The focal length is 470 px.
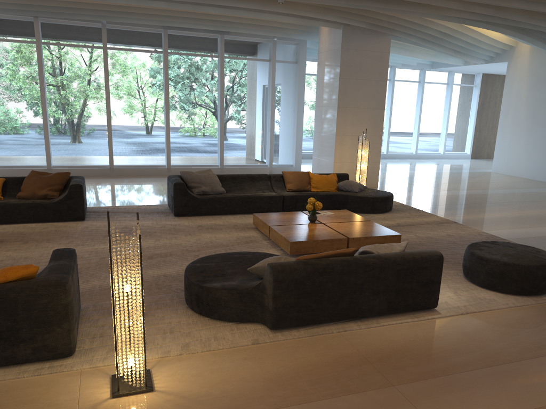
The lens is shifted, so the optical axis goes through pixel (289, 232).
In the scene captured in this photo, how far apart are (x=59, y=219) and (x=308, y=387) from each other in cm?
542

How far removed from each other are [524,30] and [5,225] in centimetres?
1090

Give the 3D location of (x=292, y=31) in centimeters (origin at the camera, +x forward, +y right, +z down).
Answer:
(1160, 9, -492)

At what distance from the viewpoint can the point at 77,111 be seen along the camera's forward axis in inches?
443

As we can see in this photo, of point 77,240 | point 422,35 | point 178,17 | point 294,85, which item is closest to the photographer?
point 77,240

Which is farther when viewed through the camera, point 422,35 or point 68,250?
point 422,35

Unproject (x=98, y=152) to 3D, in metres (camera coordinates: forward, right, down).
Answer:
(11.64, -4.69, -1.95)

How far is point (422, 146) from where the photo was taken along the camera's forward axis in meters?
19.5

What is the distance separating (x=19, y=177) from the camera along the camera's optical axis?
7457mm

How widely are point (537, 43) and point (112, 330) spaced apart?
39.2 feet

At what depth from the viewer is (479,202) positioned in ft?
33.7

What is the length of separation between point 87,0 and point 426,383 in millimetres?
10088

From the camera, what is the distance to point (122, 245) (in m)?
2.80

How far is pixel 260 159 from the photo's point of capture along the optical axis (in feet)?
43.2

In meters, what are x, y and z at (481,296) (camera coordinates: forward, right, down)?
(4.86, 1.98, 0.67)

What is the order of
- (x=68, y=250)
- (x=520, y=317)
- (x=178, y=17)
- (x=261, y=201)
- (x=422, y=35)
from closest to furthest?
(x=68, y=250)
(x=520, y=317)
(x=261, y=201)
(x=178, y=17)
(x=422, y=35)

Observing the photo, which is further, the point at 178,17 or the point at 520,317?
the point at 178,17

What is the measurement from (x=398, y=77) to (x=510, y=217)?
436 inches

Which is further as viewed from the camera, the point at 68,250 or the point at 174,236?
the point at 174,236

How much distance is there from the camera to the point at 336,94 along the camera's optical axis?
10.7m

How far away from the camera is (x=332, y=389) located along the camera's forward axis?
318 centimetres

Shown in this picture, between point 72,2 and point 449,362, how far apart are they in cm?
1028

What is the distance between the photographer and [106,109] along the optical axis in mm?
11267
